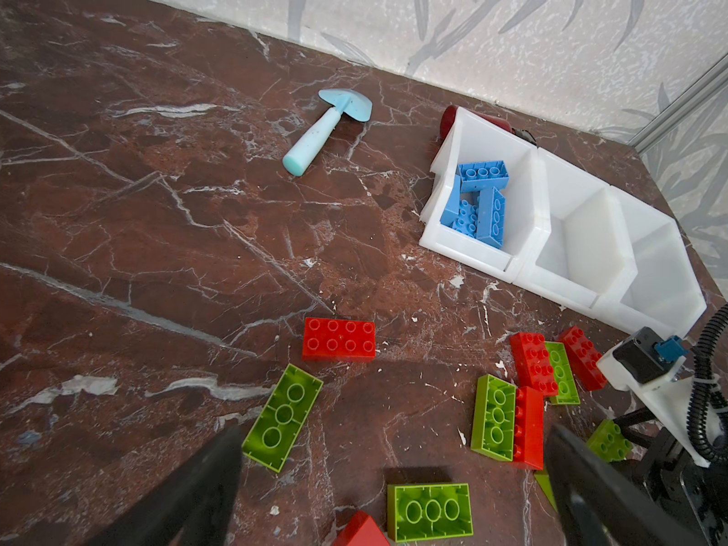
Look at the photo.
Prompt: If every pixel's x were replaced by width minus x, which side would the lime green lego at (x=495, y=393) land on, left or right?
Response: left

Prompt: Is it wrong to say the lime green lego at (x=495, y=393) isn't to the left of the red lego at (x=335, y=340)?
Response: no

